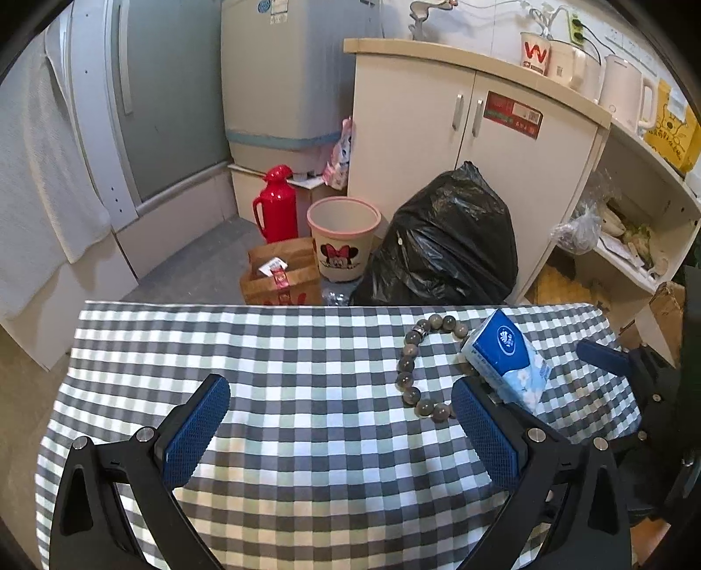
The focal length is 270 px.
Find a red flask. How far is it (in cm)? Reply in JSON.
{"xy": [276, 211], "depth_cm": 81.4}
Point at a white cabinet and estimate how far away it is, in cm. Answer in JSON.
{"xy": [473, 145], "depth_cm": 55.4}
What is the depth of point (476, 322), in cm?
20.7
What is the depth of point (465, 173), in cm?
55.7
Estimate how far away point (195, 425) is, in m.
0.076
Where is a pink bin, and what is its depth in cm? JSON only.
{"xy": [343, 237], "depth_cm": 77.5}
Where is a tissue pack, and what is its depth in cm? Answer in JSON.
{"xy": [504, 358], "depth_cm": 15.8}
